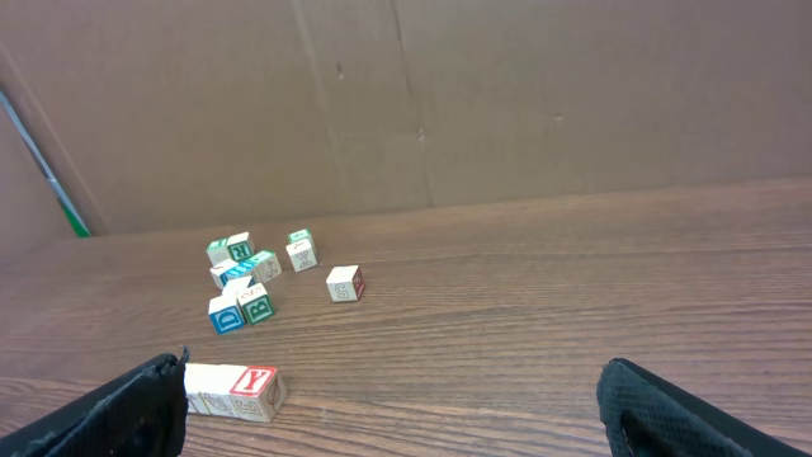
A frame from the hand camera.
| the T-lettered cube seen at (345, 279) forward separation from the fingertips along the approach axis | 31.7 cm |
| approach-axis distance from fingertips to the letter cube seen at (251, 298) | 31.0 cm |
| the letter cube seen at (251, 298) lateral offset from jaws | left by 17.0 cm |
| gripper lateral delta to the T-lettered cube seen at (345, 279) | left by 6.5 cm |
